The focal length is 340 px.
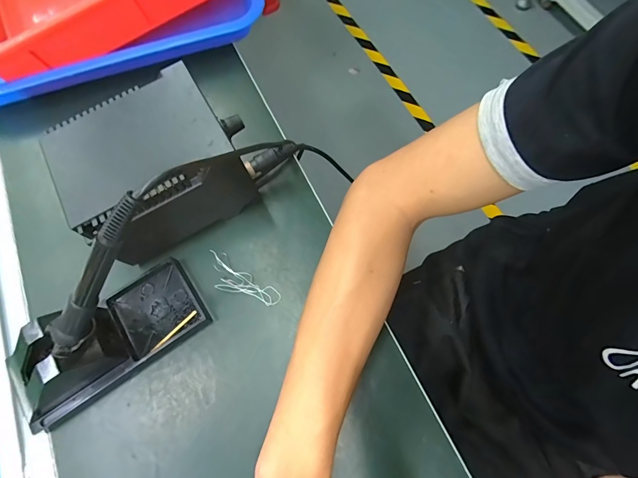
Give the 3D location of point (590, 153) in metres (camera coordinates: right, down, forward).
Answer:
(0.150, -0.047, 0.187)

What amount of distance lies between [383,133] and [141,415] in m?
1.18

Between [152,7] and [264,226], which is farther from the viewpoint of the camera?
[152,7]

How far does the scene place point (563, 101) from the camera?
0.593ft

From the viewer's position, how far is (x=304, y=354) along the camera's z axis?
263 mm

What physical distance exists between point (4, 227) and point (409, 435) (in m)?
0.45

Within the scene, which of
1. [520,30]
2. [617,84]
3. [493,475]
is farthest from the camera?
[520,30]

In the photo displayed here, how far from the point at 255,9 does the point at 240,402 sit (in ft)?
1.43

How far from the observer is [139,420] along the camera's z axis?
0.28 meters

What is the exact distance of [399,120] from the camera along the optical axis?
4.087 feet

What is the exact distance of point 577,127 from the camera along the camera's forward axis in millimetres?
182

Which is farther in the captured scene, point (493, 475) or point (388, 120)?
point (388, 120)

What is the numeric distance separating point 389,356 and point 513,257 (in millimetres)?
227

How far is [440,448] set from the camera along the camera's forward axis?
0.27m

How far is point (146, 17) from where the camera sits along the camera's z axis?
0.38 meters

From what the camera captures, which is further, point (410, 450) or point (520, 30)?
point (520, 30)

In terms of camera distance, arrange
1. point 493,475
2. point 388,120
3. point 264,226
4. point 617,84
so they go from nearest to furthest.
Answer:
point 617,84
point 264,226
point 493,475
point 388,120

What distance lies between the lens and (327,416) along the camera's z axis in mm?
246

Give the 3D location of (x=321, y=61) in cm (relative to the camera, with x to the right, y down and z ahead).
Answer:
(1.1, -70.6, 134.1)

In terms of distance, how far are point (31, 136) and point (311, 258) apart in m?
0.37

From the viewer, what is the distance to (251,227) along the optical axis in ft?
1.12

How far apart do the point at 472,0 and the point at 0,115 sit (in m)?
1.70

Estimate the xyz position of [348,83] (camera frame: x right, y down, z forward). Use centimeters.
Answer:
(11.2, -59.7, 129.4)
